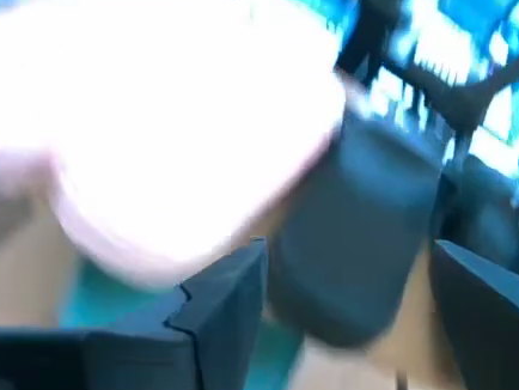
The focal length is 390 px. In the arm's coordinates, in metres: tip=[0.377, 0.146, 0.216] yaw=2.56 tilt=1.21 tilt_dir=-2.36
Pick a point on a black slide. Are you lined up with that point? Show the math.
Black slide: pixel (356, 231)
Spot straight below the gripper: (275, 324)
Offset right in the picture ≈ 0.037 m
Offset up in the picture ≈ 0.054 m
Picture right, in the arm's axes = (cos(yaw), sin(yaw)) = (cos(2.56), sin(2.56)) = (-0.836, 0.549)
Picture up, in the arm's axes = (-sin(yaw), cos(yaw)) = (-0.549, -0.836)
Move = offset right × picture right + offset up × picture up = 0.037 × (-0.836, 0.549) + 0.054 × (-0.549, -0.836) = (-0.061, -0.025) m
Target = tip + move = (0.377, 0.146) + (-0.061, -0.025) = (0.316, 0.121) m
Distance to move = √((-0.061)² + (-0.025)²) = 0.066 m
Lined up (within 0.02 m)? 0.066 ≥ 0.02, so no
